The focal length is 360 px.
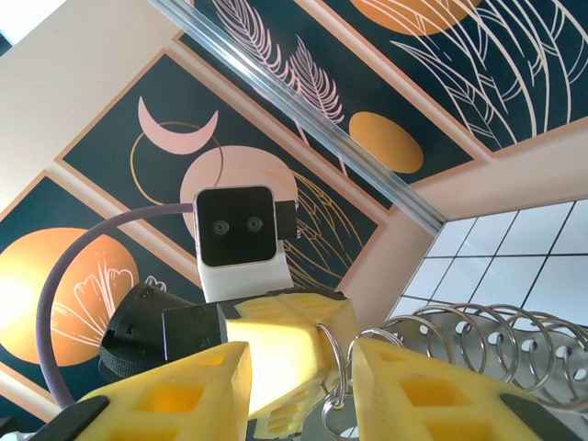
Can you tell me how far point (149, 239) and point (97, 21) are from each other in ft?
1.523

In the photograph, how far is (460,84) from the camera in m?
0.519

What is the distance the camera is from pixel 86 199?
0.705 m

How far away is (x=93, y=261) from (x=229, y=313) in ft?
2.180

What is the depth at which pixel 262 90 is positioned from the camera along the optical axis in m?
0.806

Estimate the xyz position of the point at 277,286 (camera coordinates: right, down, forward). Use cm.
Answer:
(-0.9, 3.4, 20.0)

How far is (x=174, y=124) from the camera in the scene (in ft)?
2.497

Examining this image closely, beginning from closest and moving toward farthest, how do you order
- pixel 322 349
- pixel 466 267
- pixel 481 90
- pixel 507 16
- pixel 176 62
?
pixel 322 349 → pixel 507 16 → pixel 481 90 → pixel 466 267 → pixel 176 62

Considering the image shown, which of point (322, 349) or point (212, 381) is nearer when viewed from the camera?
point (212, 381)

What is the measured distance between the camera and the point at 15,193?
2.210ft

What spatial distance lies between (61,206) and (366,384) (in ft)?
2.534

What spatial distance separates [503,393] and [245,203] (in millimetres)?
153

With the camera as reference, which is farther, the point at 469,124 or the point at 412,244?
the point at 412,244

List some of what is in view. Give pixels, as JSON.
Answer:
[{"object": "wire ring", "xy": [340, 361]}]

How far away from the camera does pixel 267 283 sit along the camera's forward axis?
0.198m

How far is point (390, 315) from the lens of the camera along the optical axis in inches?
30.09

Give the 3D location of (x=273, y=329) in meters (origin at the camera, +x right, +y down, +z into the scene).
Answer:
(-0.007, 0.034, 0.118)

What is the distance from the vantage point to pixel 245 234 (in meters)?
0.197
